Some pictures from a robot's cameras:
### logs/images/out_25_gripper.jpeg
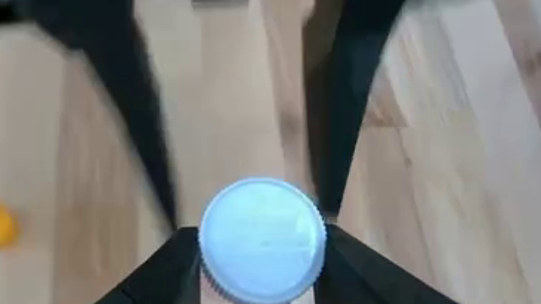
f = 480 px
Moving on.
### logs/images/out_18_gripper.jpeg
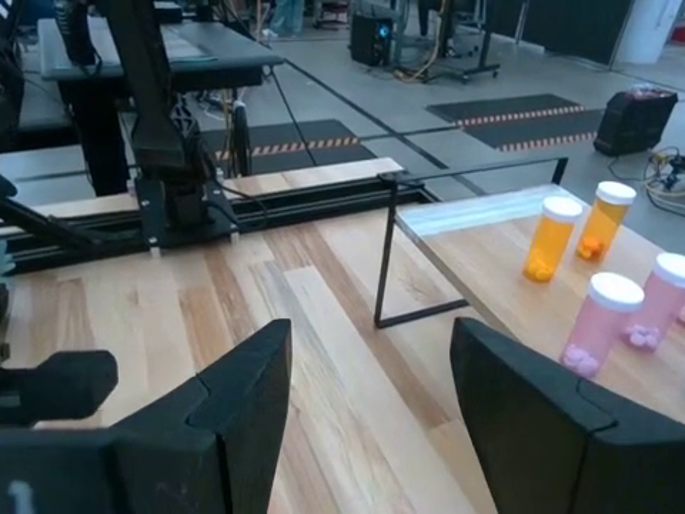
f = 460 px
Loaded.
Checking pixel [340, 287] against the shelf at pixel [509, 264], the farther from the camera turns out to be pixel [340, 287].
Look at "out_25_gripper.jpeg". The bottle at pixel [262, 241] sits 0.096 m from the camera.
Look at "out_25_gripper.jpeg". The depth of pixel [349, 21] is 0.135 m.
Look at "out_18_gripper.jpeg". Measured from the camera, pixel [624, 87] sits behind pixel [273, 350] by 4.381 m.
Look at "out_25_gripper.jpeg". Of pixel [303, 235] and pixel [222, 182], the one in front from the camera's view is pixel [303, 235].
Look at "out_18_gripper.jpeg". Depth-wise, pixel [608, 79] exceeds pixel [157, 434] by 4.709 m.
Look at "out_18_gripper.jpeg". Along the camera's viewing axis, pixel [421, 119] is 3.558 m out.
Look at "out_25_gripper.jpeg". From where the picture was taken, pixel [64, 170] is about 0.264 m away.
